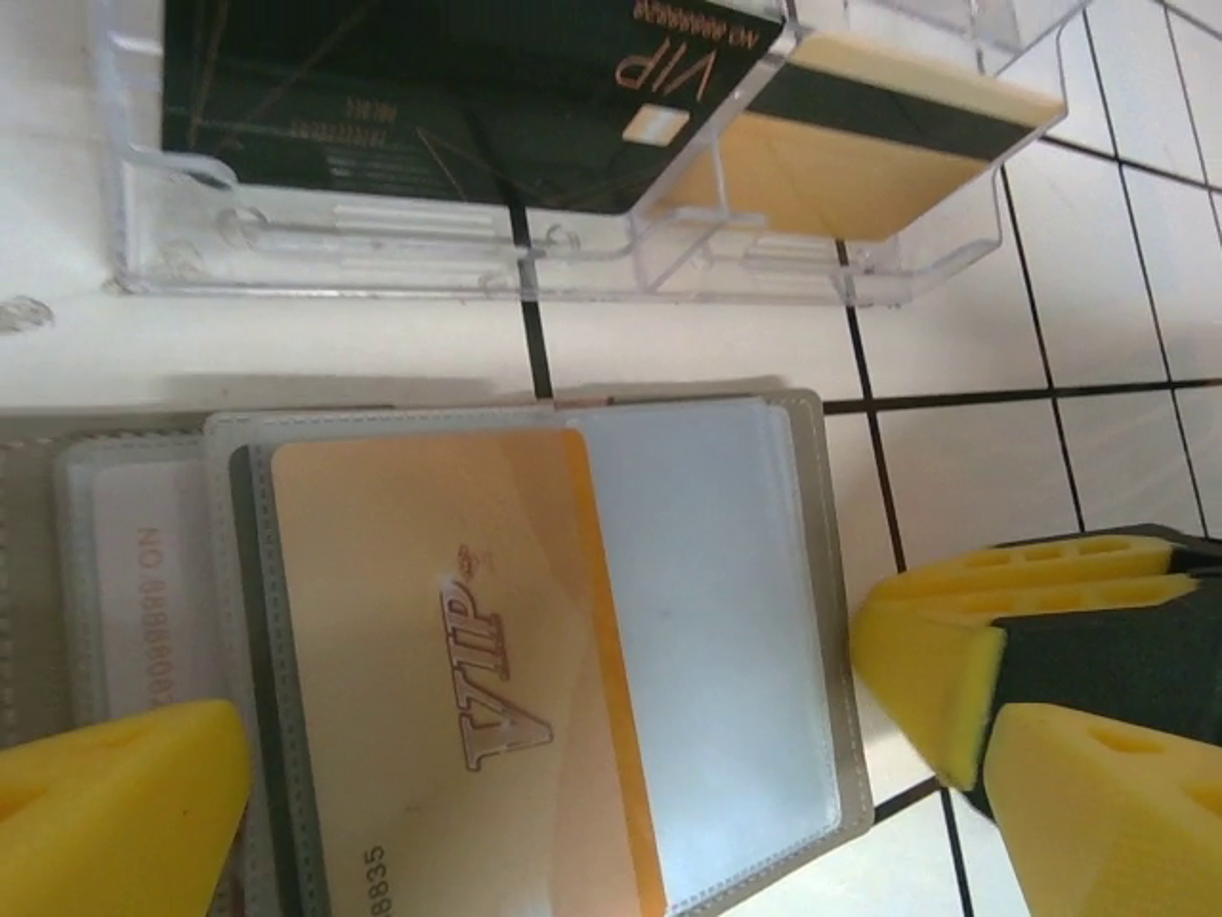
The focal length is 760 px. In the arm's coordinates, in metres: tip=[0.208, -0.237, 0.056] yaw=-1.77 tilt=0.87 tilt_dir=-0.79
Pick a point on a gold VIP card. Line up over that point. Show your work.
Gold VIP card: at (449, 652)
Where the gripper would land: (508, 716)
Error right in the picture: about -0.010 m
Error up in the picture: about 0.009 m
Picture right, in the arm's axes = (cos(yaw), sin(yaw)) = (cos(-1.77), sin(-1.77)) = (-0.198, -0.980)
Picture up, in the arm's axes = (-sin(yaw), cos(yaw)) = (0.980, -0.198)
Move = error right * picture right + error up * picture up = -0.010 * (-0.198, -0.980) + 0.009 * (0.980, -0.198) = (0.011, 0.008) m
Goal = tip + move = (0.208, -0.237) + (0.011, 0.008) = (0.219, -0.229) m
Distance to move = sqrt(0.011^2 + 0.008^2) = 0.014 m
Lined up already (within 0.02 m)? 0.014 < 0.02, so yes
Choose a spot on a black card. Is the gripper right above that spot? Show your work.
Black card: at (422, 79)
Where the gripper would land: (508, 716)
Error right in the picture: about -0.025 m
Error up in the picture: about 0.094 m
Picture right, in the arm's axes = (cos(yaw), sin(yaw)) = (cos(-1.77), sin(-1.77)) = (-0.198, -0.980)
Picture up, in the arm's axes = (-sin(yaw), cos(yaw)) = (0.980, -0.198)
Move = error right * picture right + error up * picture up = -0.025 * (-0.198, -0.980) + 0.094 * (0.980, -0.198) = (0.097, 0.006) m
Goal = tip + move = (0.208, -0.237) + (0.097, 0.006) = (0.305, -0.231) m
Distance to move = sqrt(0.097^2 + 0.006^2) = 0.097 m
Lined up (within 0.02 m)? 0.097 >= 0.02, so no
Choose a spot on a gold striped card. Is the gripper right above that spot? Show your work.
Gold striped card: at (879, 144)
Where the gripper would land: (508, 716)
Error right in the picture: about 0.076 m
Error up in the picture: about 0.118 m
Picture right, in the arm's axes = (cos(yaw), sin(yaw)) = (cos(-1.77), sin(-1.77)) = (-0.198, -0.980)
Picture up, in the arm's axes = (-sin(yaw), cos(yaw)) = (0.980, -0.198)
Move = error right * picture right + error up * picture up = 0.076 * (-0.198, -0.980) + 0.118 * (0.980, -0.198) = (0.101, -0.098) m
Goal = tip + move = (0.208, -0.237) + (0.101, -0.098) = (0.309, -0.335) m
Distance to move = sqrt(0.101^2 + (-0.098)^2) = 0.141 m
Lined up (within 0.02 m)? 0.141 >= 0.02, so no
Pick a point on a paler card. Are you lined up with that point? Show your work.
Paler card: at (134, 554)
Where the gripper would land: (508, 716)
Error right in the picture: about -0.053 m
Error up in the picture: about 0.023 m
Picture right, in the arm's axes = (cos(yaw), sin(yaw)) = (cos(-1.77), sin(-1.77)) = (-0.198, -0.980)
Picture up, in the arm's axes = (-sin(yaw), cos(yaw)) = (0.980, -0.198)
Move = error right * picture right + error up * picture up = -0.053 * (-0.198, -0.980) + 0.023 * (0.980, -0.198) = (0.033, 0.047) m
Goal = tip + move = (0.208, -0.237) + (0.033, 0.047) = (0.241, -0.190) m
Distance to move = sqrt(0.033^2 + 0.047^2) = 0.057 m
Lined up (within 0.02 m)? 0.057 >= 0.02, so no
